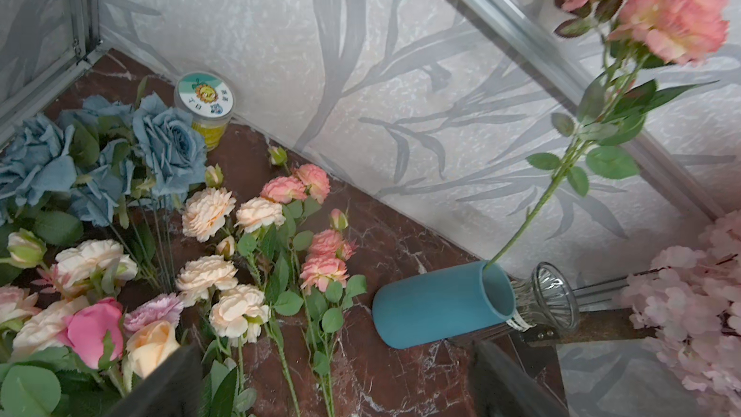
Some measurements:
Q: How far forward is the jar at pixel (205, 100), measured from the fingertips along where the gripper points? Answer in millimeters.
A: 398 millimetres.
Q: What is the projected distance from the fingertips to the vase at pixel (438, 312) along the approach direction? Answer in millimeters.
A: 254 millimetres.
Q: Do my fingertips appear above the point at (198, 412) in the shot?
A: Yes.
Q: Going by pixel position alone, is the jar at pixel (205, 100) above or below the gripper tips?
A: Above.
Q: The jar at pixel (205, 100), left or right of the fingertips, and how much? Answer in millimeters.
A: Left 188 millimetres.
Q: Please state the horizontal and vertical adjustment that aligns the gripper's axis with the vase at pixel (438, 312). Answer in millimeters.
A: Right 143 millimetres, down 263 millimetres.
